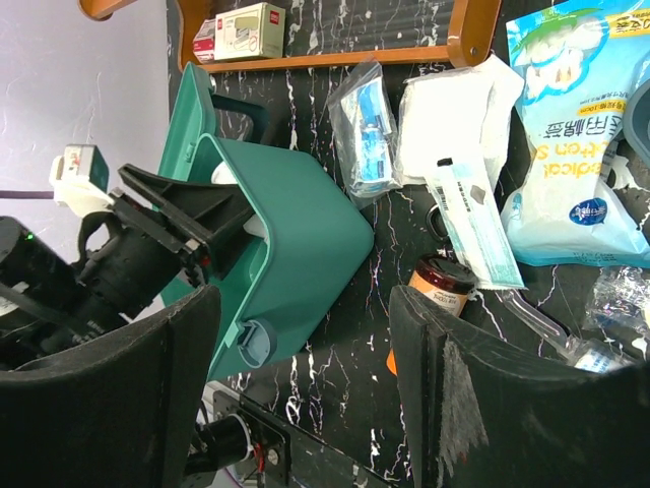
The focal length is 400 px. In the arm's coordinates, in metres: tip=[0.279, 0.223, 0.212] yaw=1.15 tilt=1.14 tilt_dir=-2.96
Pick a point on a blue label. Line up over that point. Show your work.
Blue label: pixel (590, 212)
Where the gripper would land: (514, 268)
Offset right in the picture: about 0.047 m
Offset up in the picture: about 0.034 m
Picture right, in the arm's axes = (cos(yaw), sin(yaw)) = (cos(1.15), sin(1.15)) = (0.408, 0.913)
Picture up, in the arm's axes = (-sin(yaw), cos(yaw)) = (-0.913, 0.408)
Move = offset right * picture right + offset up * picture up = 0.047 * (0.408, 0.913) + 0.034 * (-0.913, 0.408) = (-0.012, 0.057) m
Target = tip + move = (0.279, 0.223) + (-0.012, 0.057) = (0.267, 0.280) m
Length of the move = sqrt((-0.012)^2 + 0.057^2) = 0.058 m
Lined up to begin with (within 0.02 m)? 0.058 >= 0.02, so no
